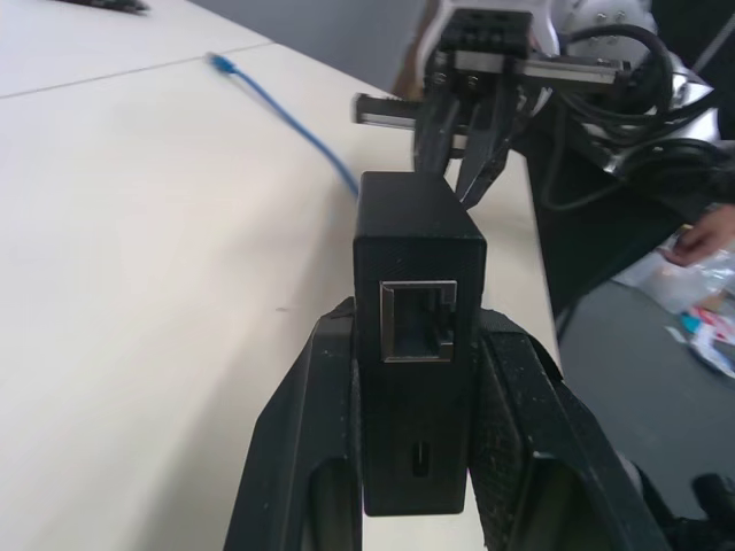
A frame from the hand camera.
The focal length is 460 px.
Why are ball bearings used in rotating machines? They reduce friction between moving parts so that shafts can turn smoothly.
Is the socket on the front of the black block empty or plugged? Empty
Is it the case that point column 101, row 490 is closer to the camera than point column 464, row 294? (yes/no) no
Which sits closer to the camera, the small black box near column 416, row 332 or point column 687, row 165, in this frame? the small black box near column 416, row 332
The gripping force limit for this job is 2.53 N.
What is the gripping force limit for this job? 2.53 N
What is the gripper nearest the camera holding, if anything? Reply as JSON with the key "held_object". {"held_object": "black rectangular block with a metal-edged square socket"}
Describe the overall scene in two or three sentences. A robot workspace with a pale tabletop is seen from a wrist or gripper camera, with dark jaws in the foreground. Another gripper and some dark cables are at the upper right, and a blue cable lies across the table. Beyond the table edge there is a grey floor with some blurry items and part of a person's hand.
How far away from the viewer does point column 0, row 395 sit in metres? approximately 0.149 meters
Could you check which is nearer to the camera, point column 688, row 160 or point column 511, row 502? point column 511, row 502
